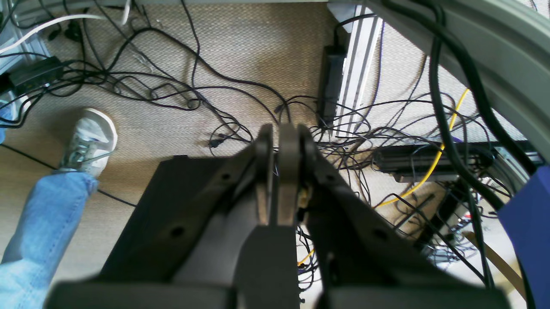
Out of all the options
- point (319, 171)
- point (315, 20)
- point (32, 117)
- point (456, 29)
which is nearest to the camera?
point (319, 171)

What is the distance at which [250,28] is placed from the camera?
55.3 centimetres

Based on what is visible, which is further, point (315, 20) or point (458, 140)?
point (458, 140)

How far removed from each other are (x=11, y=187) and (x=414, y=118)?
1.611m

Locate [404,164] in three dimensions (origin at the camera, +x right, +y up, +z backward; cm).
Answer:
(41.6, -2.6, -77.8)

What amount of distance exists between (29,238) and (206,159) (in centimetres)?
48.7

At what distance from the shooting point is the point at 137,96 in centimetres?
68.8

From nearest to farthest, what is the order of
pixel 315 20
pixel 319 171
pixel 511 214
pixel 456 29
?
pixel 319 171
pixel 511 214
pixel 456 29
pixel 315 20

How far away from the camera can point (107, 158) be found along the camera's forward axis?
821mm

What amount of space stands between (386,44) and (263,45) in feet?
0.999

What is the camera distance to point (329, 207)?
80 mm

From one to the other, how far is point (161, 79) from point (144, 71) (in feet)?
0.156

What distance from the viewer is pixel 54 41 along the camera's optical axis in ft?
1.941

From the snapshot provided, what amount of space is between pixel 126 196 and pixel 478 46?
3.865 ft

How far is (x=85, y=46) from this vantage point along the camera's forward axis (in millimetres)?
597

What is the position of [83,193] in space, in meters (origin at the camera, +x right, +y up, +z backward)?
(-0.618, -0.115, -0.727)

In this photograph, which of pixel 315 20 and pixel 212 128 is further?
pixel 212 128

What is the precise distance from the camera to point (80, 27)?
559 millimetres

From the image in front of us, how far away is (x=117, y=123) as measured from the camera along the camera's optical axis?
751mm

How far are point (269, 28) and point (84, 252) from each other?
5.246 feet

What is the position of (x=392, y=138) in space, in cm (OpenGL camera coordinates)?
(36.9, 6.1, -76.1)

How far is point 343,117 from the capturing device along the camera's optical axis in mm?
686

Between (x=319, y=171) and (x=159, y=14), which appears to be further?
(x=159, y=14)
